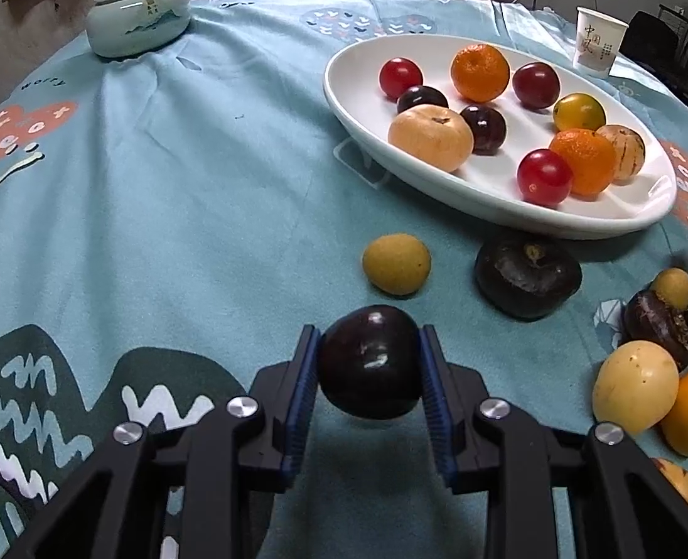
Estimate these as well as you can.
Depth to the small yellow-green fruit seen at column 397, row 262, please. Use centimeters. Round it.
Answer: About 15 cm.
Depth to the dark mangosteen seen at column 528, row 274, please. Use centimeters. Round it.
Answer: About 15 cm.
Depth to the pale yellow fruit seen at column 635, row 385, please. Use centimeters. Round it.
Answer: About 11 cm.
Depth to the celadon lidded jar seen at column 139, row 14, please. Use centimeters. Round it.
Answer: About 30 cm.
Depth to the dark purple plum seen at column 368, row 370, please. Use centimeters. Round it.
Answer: About 11 cm.
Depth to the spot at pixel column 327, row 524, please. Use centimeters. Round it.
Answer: About 11 cm.
